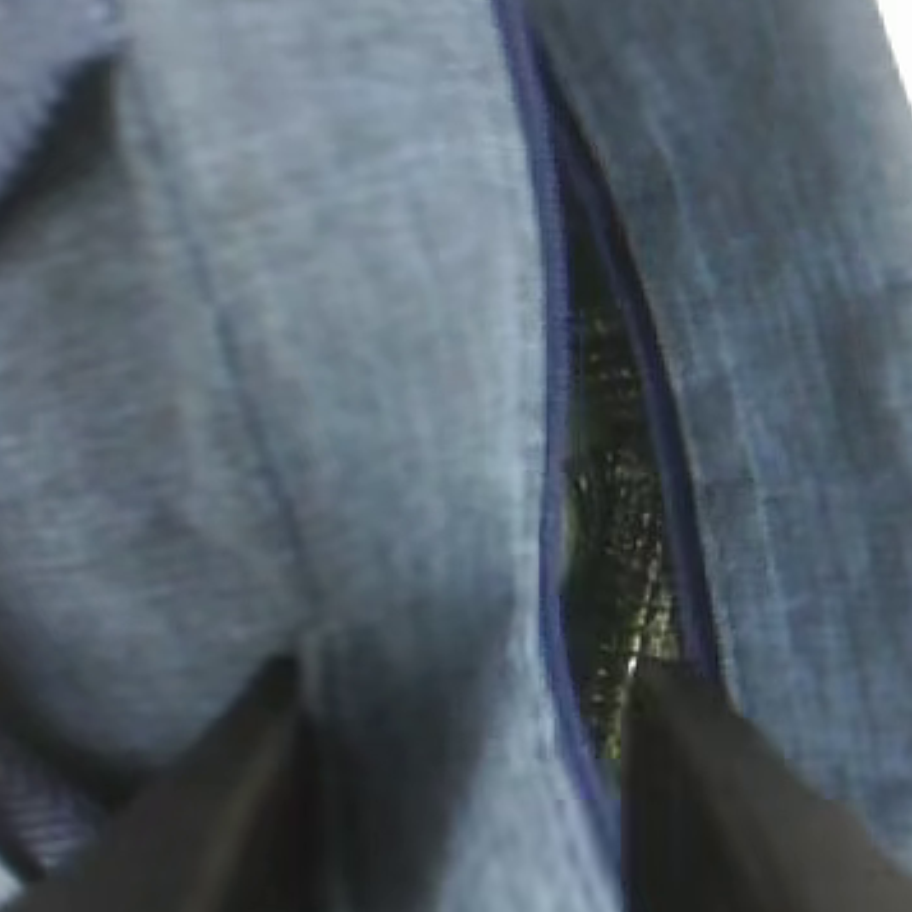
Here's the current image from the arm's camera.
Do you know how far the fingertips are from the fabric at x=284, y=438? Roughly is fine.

4 cm.

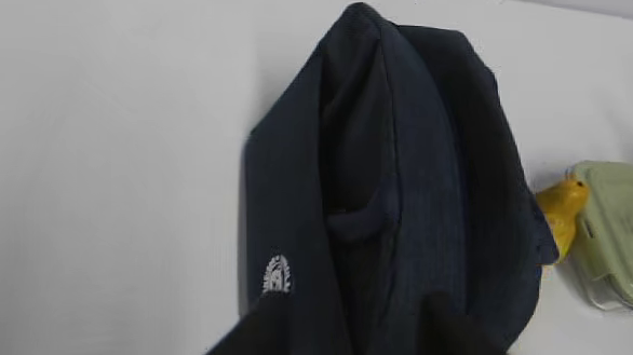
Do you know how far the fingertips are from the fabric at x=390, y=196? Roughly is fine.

12 cm.

